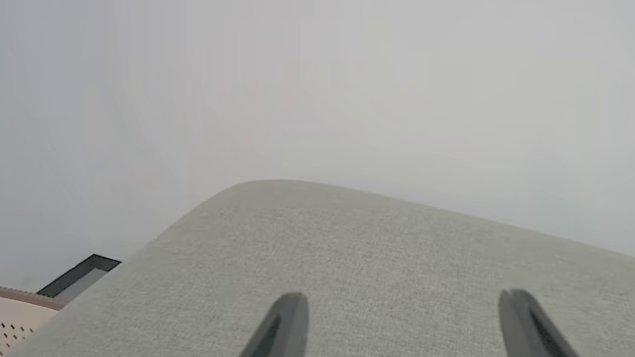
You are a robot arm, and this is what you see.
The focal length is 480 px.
### How much farther into the scene does the pale wall @ (x=408, y=40) lie than the point at (x=547, y=339)? A rough figure will do.
around 541 mm

### Distance from camera: which is greater, the point at (x=486, y=168) or the point at (x=153, y=155)?
the point at (x=153, y=155)

### From this vantage point, how far off is the point at (x=446, y=259)? A rough figure will do.
around 393 mm

### What's the straight distance from the point at (x=547, y=339) over to the pale wall @ (x=408, y=40)? A rough figure will do.
around 582 mm

